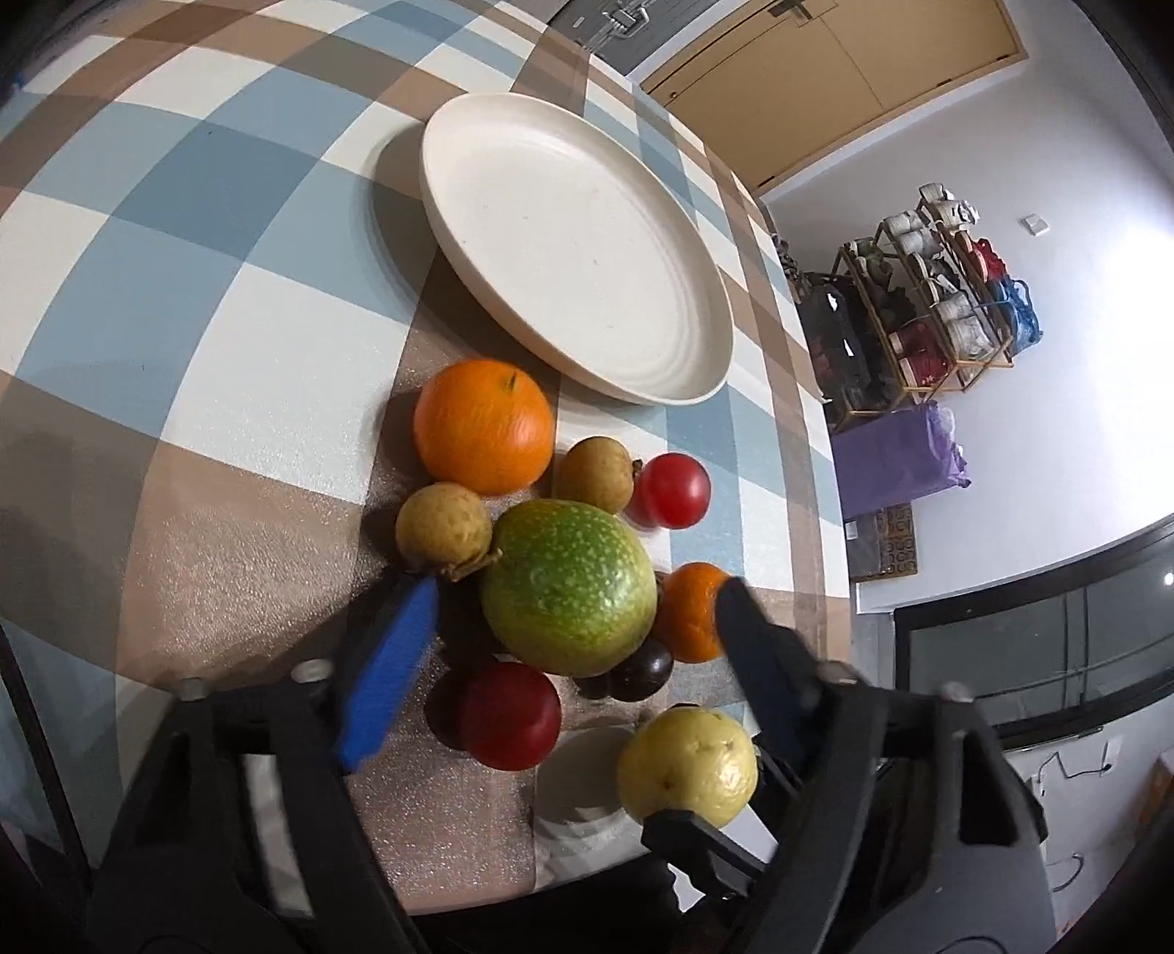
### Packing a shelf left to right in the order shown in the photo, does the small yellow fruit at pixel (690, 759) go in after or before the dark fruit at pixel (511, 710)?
after

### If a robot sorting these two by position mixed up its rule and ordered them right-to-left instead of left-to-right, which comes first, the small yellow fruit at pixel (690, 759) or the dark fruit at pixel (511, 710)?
the small yellow fruit

